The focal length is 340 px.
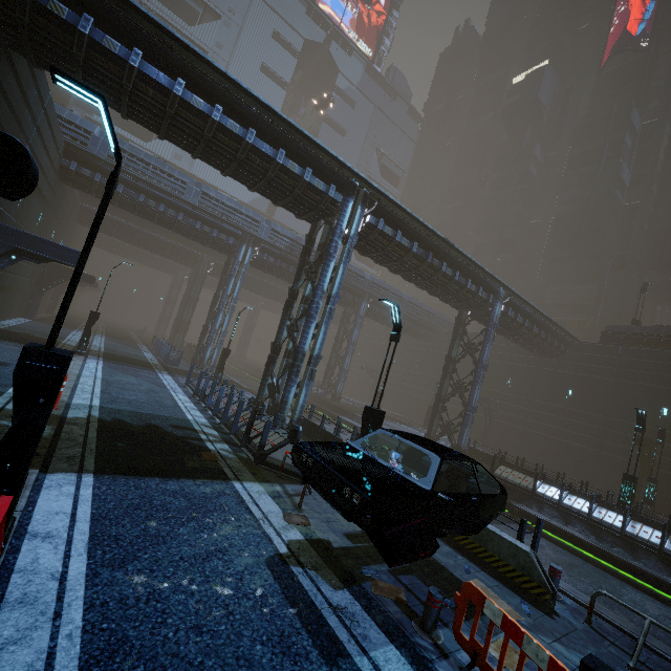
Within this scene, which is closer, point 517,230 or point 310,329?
point 310,329

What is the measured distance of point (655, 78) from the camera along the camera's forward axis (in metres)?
46.0

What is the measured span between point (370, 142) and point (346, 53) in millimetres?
14810

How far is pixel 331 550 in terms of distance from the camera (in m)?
6.32

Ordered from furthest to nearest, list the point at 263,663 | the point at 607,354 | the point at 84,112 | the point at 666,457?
the point at 84,112, the point at 607,354, the point at 666,457, the point at 263,663

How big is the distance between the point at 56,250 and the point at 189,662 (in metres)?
16.1

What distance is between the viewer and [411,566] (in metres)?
6.62

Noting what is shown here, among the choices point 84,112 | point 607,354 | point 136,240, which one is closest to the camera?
point 607,354

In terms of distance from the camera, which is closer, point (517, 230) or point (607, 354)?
point (607, 354)

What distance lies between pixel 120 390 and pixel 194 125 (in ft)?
34.7

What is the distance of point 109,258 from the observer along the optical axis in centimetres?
7144

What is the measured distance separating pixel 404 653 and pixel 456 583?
8.70 ft

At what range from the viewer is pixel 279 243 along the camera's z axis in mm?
29656

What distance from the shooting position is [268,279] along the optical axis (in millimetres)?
44125

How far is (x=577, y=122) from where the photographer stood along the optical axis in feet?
162

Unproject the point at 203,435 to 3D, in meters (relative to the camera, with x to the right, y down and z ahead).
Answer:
(-4.27, 3.25, 10.89)

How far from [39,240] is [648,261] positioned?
59886mm

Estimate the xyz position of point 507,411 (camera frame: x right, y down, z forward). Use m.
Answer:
(17.21, 7.58, 33.47)

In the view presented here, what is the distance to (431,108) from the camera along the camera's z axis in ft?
260

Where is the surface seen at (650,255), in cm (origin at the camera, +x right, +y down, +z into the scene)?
(3988, -1015, 4247)

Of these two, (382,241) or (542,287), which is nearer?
(382,241)

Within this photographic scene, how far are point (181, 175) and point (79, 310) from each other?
50.8m

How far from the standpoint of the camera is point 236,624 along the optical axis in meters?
4.05
